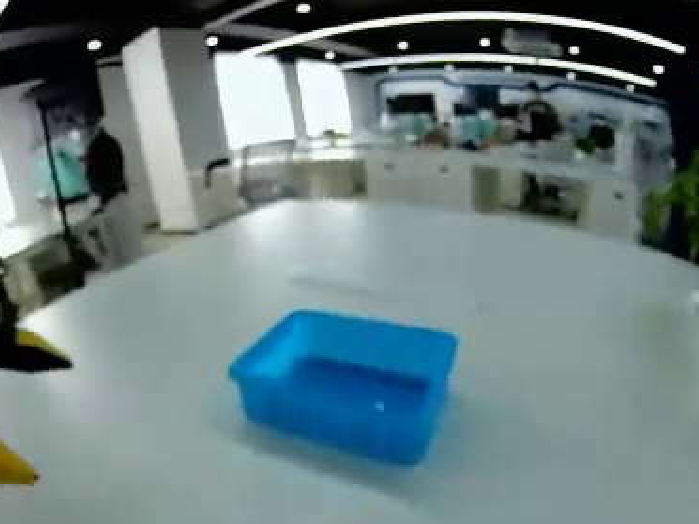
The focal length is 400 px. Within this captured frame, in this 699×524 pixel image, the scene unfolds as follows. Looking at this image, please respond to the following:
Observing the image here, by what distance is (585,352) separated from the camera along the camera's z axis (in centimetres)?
42.7

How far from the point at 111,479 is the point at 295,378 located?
0.671ft

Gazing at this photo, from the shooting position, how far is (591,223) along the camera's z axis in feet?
7.00

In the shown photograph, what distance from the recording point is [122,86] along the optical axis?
332.7 cm

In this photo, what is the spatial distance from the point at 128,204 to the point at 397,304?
2.09 meters

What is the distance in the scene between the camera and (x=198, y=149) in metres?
3.48

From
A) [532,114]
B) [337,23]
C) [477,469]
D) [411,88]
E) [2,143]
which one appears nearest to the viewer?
[477,469]

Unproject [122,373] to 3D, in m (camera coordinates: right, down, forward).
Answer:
(-0.276, 0.128, 0.416)

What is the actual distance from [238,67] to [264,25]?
616 mm

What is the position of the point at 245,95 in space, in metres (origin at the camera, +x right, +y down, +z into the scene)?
(-1.066, -1.955, 4.204)

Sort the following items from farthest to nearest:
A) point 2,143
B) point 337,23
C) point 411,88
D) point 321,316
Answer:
point 411,88 → point 337,23 → point 2,143 → point 321,316

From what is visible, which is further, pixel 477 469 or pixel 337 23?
pixel 337 23

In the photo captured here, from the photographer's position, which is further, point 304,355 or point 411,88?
point 411,88

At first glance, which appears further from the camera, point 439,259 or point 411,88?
point 411,88

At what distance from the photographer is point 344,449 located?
0.988 ft

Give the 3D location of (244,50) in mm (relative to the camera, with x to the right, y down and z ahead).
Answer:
(-1086, -2616, 4216)

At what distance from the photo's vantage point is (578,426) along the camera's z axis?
313mm

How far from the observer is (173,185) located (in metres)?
3.45

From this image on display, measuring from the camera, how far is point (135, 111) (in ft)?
11.01

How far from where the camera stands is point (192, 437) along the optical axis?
0.31m

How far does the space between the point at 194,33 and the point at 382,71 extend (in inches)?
95.84

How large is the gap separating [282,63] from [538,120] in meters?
3.02

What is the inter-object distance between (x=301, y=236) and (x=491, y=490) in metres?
0.71
